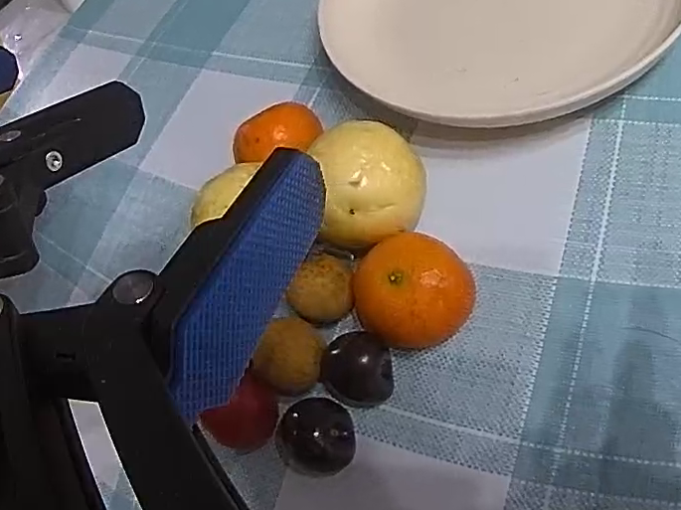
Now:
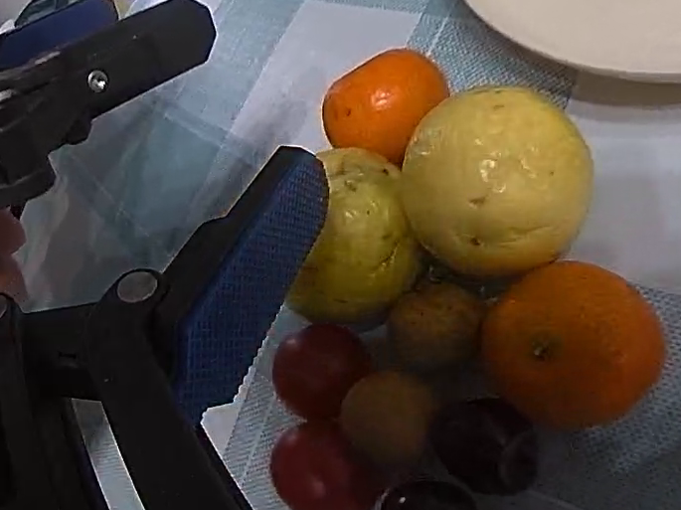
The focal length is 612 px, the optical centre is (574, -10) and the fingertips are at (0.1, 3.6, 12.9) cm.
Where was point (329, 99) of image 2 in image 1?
[241, 133]
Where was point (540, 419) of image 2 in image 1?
[394, 345]
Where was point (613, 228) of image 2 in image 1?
[438, 220]
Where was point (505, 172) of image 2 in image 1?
[372, 168]
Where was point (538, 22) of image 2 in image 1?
[391, 86]
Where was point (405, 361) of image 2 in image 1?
[298, 308]
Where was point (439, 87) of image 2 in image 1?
[317, 128]
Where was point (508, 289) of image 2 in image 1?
[371, 252]
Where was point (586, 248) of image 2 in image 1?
[422, 227]
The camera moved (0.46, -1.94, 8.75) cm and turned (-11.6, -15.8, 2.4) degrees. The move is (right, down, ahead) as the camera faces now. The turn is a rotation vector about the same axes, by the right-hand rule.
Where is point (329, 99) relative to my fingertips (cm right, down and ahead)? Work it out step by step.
Match in image 1: (241, 133)
Lens distortion: too large to triangulate
Depth ≈ 17.6 cm
Right of the camera ≈ -7.6 cm
Down from the camera ≈ 3.4 cm
Offset = (right, down, depth) - fingertips = (-7.6, 3.4, 17.6) - (0.1, 3.6, 12.9) = (-7.7, -0.2, 4.7) cm
Between the fingers? no
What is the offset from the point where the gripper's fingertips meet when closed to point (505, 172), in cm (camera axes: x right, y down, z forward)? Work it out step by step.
Match in image 1: (372, 168)
Lens distortion: too large to triangulate
Depth ≈ 13.7 cm
Right of the camera = (x - centre x) * depth / focal length = (505 - 574) * 13.7 / 612 = -1.5 cm
Down from the camera = (y - centre y) * depth / focal length = (172 - (-10)) * 13.7 / 612 = 4.1 cm
Offset = (right, down, depth) - fingertips = (-1.5, 4.1, 13.7) - (0.1, 3.6, 12.9) = (-1.6, 0.5, 0.8) cm
Between the fingers? maybe
